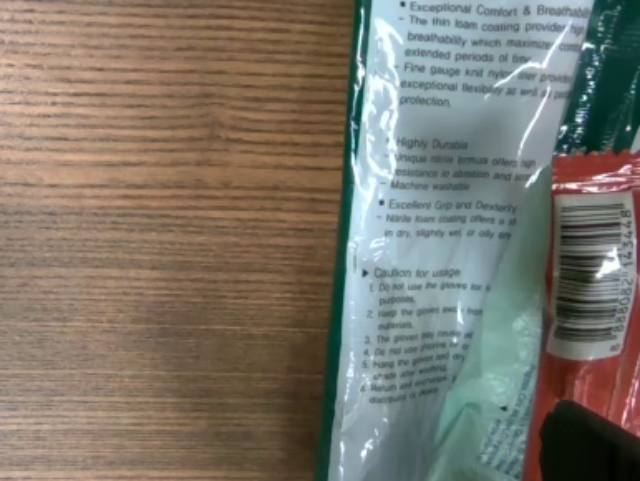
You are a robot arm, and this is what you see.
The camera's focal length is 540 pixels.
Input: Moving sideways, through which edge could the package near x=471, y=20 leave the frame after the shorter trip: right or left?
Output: right
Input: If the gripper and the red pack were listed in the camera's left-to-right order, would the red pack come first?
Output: no
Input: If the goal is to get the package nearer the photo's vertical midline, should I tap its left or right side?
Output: right
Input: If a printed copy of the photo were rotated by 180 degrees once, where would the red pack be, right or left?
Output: left
